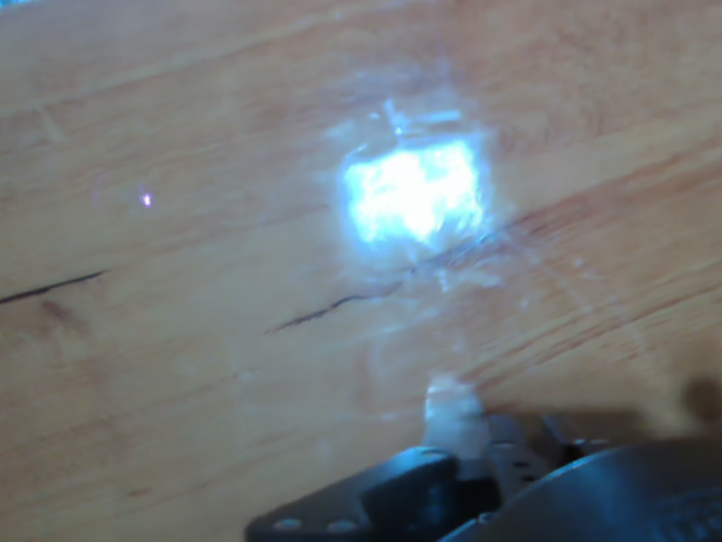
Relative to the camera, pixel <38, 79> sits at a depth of 41.9 centimeters.
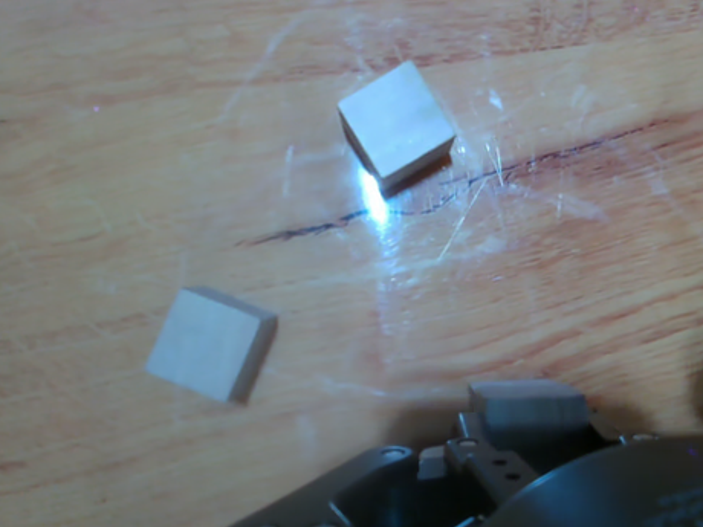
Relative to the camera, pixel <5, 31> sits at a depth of 27.5 centimeters.
